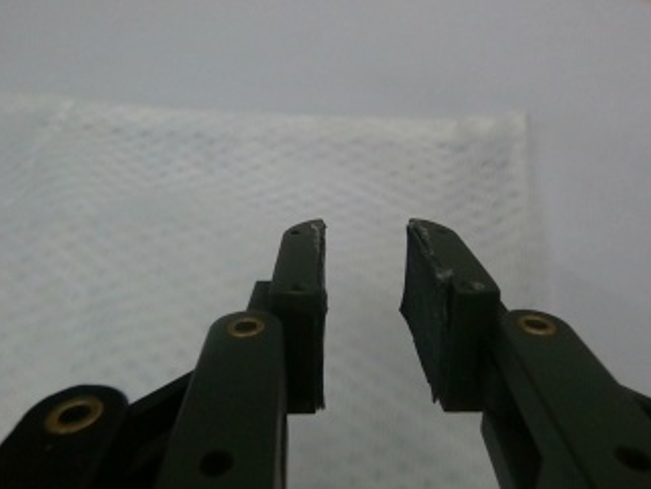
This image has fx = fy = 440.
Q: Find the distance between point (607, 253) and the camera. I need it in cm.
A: 14.9 cm.
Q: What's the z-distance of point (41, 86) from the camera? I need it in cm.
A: 23.7 cm.
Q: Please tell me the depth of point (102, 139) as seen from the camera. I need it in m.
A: 0.210 m.
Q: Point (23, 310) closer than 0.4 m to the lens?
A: Yes.
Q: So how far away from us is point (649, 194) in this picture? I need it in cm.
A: 15.7 cm.
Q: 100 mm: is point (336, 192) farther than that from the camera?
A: Yes.
